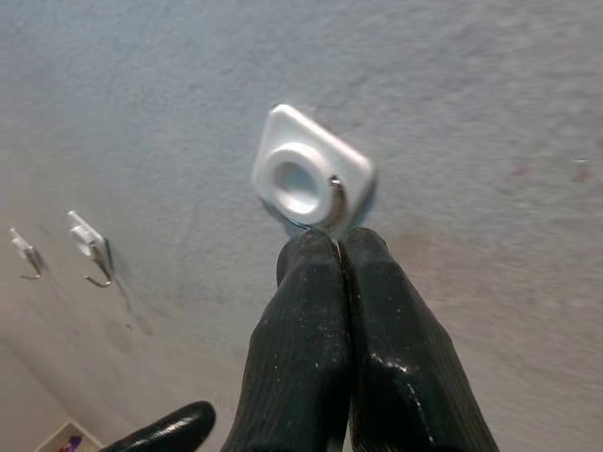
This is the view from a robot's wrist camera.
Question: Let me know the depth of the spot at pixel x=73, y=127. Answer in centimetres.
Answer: 22.8

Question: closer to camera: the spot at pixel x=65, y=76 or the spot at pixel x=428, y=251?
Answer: spot at pixel x=428, y=251

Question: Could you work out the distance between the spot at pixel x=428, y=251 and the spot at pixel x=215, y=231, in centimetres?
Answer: 11.0

